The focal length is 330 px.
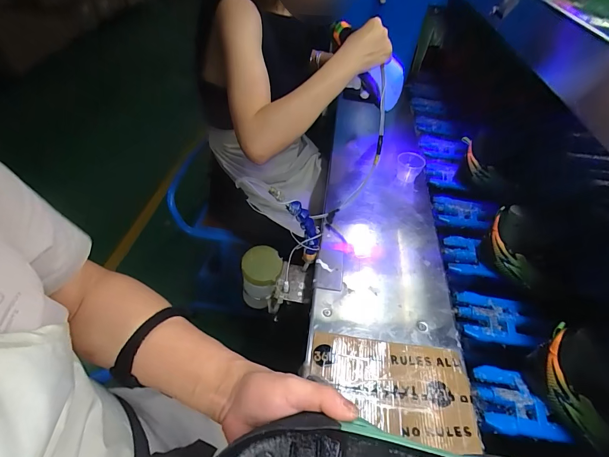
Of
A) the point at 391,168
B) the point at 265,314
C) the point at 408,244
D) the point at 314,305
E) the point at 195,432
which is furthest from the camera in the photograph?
the point at 391,168

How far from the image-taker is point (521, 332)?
60.1 centimetres

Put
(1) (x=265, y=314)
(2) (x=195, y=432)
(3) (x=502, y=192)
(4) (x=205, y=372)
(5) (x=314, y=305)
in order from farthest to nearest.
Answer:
(1) (x=265, y=314), (3) (x=502, y=192), (5) (x=314, y=305), (2) (x=195, y=432), (4) (x=205, y=372)

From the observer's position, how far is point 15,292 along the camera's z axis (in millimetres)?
233

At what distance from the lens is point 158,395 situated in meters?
0.477

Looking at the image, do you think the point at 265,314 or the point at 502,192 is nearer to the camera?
the point at 502,192

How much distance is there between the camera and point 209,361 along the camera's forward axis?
33.8cm

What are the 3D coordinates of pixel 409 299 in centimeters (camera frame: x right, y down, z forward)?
(18.2, 12.3, 57.5)

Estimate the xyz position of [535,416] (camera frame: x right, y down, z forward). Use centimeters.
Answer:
(34.2, 27.8, 49.1)

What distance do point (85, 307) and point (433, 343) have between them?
1.580 feet

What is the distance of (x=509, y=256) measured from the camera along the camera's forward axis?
0.631 meters

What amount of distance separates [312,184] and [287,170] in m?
0.082

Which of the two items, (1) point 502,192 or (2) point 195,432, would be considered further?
(1) point 502,192

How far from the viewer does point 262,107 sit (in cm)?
58.9

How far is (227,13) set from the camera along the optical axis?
63.0cm

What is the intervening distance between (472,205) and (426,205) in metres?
0.158

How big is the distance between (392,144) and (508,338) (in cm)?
82.0

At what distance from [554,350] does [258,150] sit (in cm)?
54.6

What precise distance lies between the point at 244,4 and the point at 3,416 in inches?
26.28

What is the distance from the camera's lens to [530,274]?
2.008ft

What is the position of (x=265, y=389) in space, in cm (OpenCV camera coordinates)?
(-3.4, 14.0, 29.0)

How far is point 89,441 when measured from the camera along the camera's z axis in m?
0.256

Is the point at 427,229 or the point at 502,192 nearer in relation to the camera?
the point at 427,229
